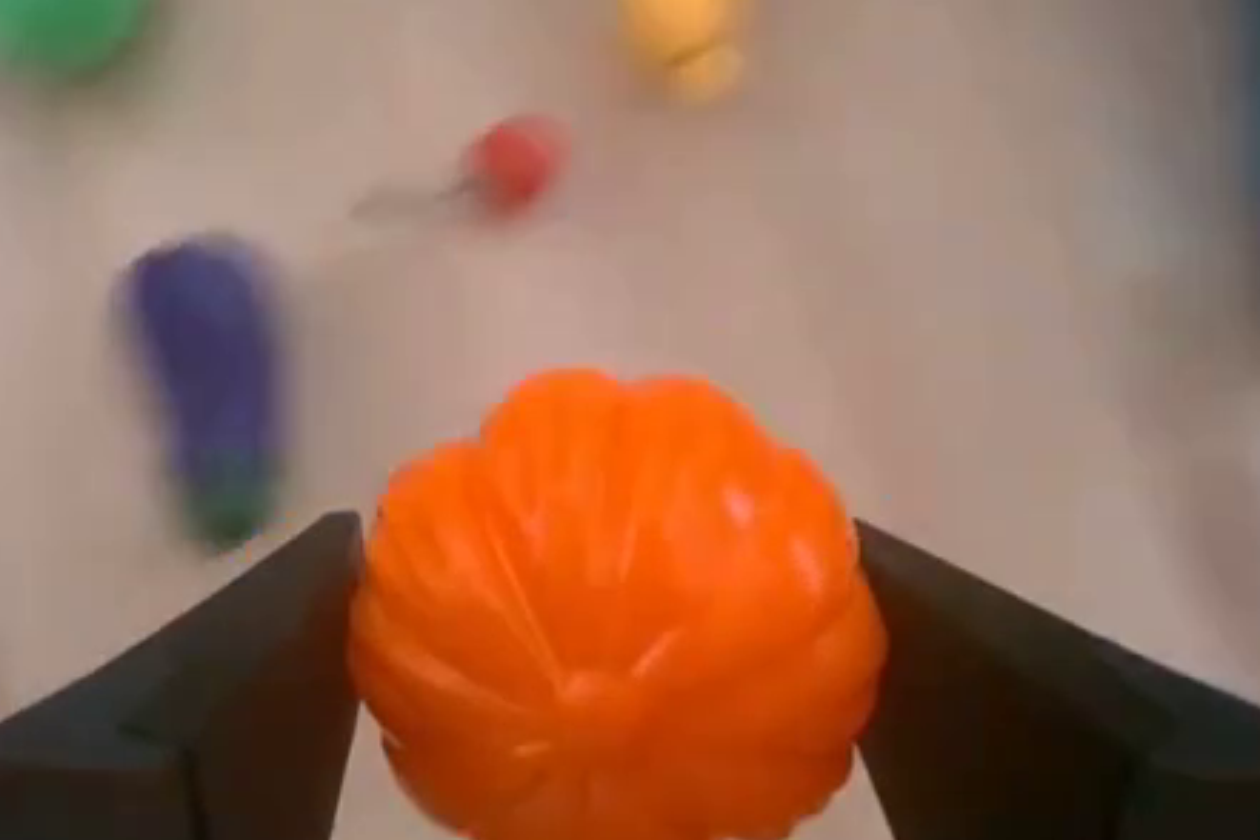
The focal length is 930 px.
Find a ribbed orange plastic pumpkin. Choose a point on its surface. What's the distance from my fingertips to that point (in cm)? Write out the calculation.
Where the fingertips would meet: at (611, 565), depth ≈ 10.9 cm
Ribbed orange plastic pumpkin: at (618, 641), depth ≈ 7.5 cm
Ahead = object depth - fingertip depth = 7.5 - 10.9 = -3.4 cm
Right of the fingertips ≈ -0.3 cm
Down from the fingertips ≈ 0.0 cm
Distance = sqrt(ahead^2 + right^2 + down^2) = sqrt((-3.4)^2 + (-0.3)^2 + 0.0^2) = 3.4 cm
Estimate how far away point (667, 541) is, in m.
0.077
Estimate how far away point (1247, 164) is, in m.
0.327
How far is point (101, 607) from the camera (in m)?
0.232
